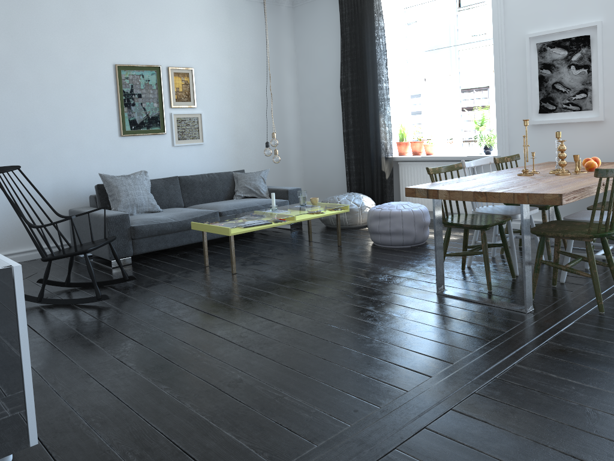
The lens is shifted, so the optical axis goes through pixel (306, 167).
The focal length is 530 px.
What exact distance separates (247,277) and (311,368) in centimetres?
180

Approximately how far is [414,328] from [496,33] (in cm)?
366

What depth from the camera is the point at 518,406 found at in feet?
6.75

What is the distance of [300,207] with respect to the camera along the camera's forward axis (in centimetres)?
1097

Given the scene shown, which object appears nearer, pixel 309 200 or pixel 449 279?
pixel 449 279

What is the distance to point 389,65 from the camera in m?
6.82

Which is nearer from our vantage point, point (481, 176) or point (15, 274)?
point (15, 274)

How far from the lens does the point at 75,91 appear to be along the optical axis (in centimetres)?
569

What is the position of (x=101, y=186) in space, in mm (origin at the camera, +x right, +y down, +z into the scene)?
(-2146, 197, 5516)

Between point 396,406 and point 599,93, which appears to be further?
point 599,93

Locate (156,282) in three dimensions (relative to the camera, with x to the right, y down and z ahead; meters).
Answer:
(-1.20, 0.92, 4.23)

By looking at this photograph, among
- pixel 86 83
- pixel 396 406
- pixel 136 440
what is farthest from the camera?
pixel 86 83

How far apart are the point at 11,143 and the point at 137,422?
4092 mm

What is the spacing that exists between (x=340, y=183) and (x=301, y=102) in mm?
1372

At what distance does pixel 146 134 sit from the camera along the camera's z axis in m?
6.20

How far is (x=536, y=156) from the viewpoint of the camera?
5274 mm

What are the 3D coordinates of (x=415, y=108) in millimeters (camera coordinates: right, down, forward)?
(1420, -763, 6888)

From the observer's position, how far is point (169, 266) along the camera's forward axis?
4732 mm

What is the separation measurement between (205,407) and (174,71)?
494 centimetres

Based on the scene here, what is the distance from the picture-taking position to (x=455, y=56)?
20.9ft

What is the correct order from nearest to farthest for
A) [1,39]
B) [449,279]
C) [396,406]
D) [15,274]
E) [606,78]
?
1. [15,274]
2. [396,406]
3. [449,279]
4. [606,78]
5. [1,39]

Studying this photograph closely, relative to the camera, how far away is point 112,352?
284 centimetres

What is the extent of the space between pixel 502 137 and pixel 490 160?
4.28 feet
